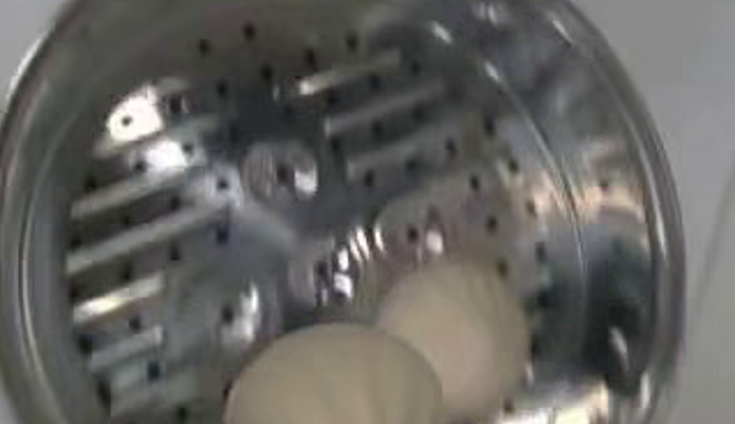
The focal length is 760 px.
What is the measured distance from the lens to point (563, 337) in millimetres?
385

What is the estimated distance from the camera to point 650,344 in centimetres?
34.2

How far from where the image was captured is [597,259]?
38.7 centimetres

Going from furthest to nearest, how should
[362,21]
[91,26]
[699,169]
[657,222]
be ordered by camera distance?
[699,169], [362,21], [657,222], [91,26]

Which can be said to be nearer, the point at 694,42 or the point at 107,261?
the point at 107,261

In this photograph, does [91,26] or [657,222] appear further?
[657,222]

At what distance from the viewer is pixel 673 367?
1.099ft

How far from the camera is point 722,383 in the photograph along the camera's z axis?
0.595 meters

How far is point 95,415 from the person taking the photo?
32.9 cm

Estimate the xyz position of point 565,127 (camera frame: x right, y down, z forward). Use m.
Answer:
(0.099, -0.041, 0.394)

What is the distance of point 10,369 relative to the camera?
266 millimetres

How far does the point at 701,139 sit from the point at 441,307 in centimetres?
39.1

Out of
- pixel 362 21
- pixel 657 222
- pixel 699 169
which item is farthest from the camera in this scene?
pixel 699 169

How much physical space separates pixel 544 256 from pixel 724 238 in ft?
0.978

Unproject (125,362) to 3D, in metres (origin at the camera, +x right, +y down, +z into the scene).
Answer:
(-0.113, 0.070, 0.342)

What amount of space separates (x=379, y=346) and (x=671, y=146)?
474 mm

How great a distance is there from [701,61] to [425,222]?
0.384m

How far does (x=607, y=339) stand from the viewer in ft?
1.208

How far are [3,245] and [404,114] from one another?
21.0 cm

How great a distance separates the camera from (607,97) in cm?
36.5

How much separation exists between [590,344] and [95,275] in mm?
241

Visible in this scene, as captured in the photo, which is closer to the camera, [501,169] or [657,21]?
[501,169]

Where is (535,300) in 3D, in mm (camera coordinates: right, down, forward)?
(85, 46, 392)
